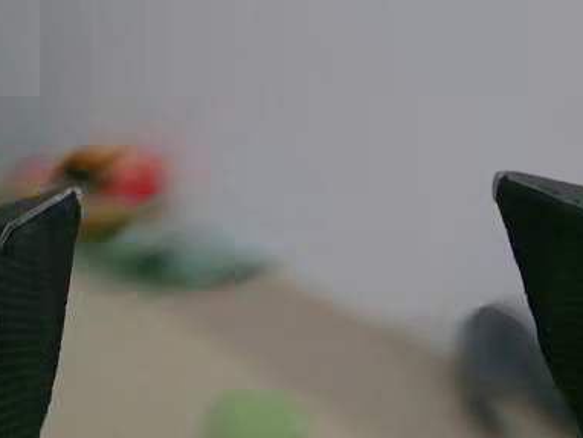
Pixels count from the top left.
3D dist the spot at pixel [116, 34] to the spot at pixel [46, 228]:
79 cm
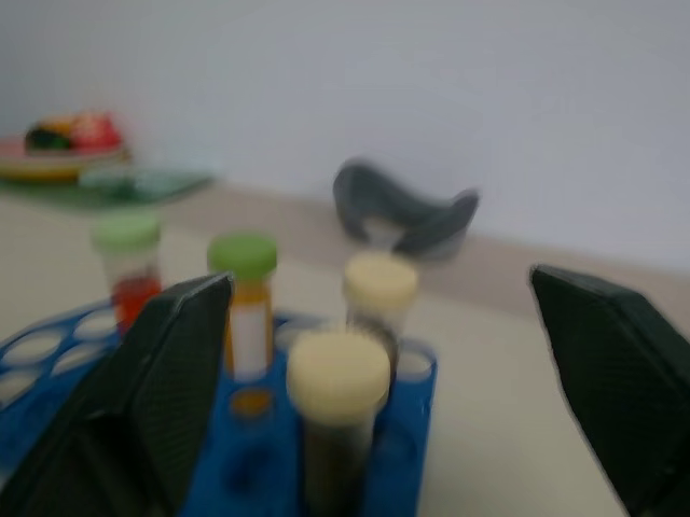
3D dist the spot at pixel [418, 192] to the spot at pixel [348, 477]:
46 cm
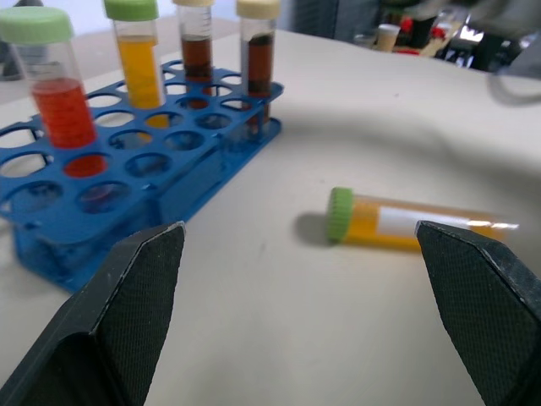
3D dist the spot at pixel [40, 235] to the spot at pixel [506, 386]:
18 cm
